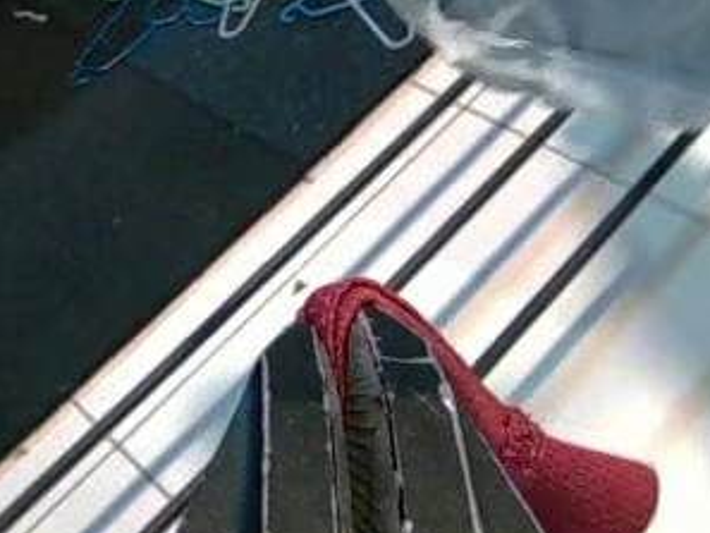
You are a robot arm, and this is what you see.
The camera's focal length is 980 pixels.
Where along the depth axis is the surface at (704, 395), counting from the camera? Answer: around 0.914 metres
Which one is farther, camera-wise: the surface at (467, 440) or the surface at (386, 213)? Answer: the surface at (386, 213)
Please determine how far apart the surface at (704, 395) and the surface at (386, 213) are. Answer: around 0.377 metres
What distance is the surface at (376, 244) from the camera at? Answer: around 1.071 metres
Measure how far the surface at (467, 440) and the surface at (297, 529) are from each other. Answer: around 0.017 metres
